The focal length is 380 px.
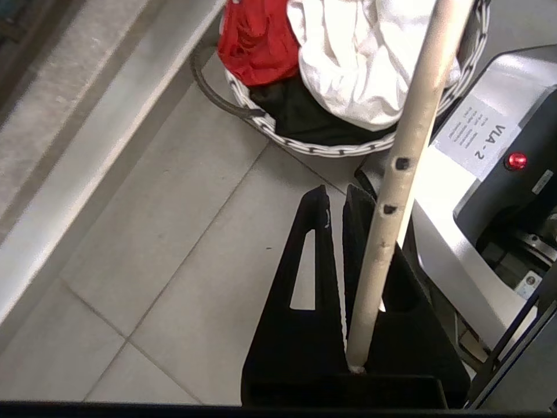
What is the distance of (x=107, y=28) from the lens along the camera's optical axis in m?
0.654

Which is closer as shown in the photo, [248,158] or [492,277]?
[492,277]

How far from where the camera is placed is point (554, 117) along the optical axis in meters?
0.546

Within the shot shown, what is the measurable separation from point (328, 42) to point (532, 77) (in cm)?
33.3

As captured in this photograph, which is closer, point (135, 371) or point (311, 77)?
point (311, 77)

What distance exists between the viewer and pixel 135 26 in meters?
0.658

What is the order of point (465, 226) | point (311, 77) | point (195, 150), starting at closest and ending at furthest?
point (311, 77) → point (465, 226) → point (195, 150)

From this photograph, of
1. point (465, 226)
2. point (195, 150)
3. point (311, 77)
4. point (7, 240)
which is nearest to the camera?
point (311, 77)

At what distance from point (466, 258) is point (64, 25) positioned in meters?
0.755

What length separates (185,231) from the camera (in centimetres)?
92.0

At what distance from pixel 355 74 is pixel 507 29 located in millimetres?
549

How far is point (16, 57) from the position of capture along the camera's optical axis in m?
0.625

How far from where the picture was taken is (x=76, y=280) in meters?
0.967

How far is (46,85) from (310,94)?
0.466m

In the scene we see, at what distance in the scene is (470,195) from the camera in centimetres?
56.8

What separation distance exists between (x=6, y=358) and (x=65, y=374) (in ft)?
0.540

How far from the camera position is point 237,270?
90.0 centimetres

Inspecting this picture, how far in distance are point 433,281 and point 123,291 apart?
0.727 m

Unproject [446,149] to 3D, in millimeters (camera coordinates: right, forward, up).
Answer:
(260, 570, 92)

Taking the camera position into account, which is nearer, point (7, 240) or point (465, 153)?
point (465, 153)

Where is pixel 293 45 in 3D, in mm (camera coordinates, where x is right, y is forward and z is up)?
(21, 509, 219)

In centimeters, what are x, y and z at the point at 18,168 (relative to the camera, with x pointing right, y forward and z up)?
(-45.0, 68.3, 7.1)

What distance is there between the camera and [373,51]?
0.461 m
